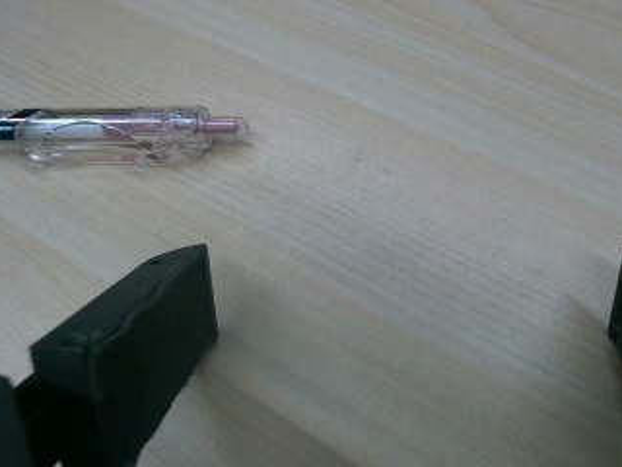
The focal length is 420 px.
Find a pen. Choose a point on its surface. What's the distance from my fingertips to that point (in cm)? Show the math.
Where the fingertips would meet: pixel (407, 257), depth ≈ 11.2 cm
Pen: pixel (144, 135), depth ≈ 11.4 cm
Ahead = object depth - fingertip depth = 11.4 - 11.2 = 0.2 cm
Right of the fingertips ≈ -7.1 cm
Down from the fingertips ≈ -3.3 cm
Distance = √(ahead² + right² + down²) = √(0.2² + (-7.1)² + (-3.3)²) = 7.8 cm
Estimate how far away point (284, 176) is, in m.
0.117
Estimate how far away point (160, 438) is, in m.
0.087
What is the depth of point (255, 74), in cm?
13.5
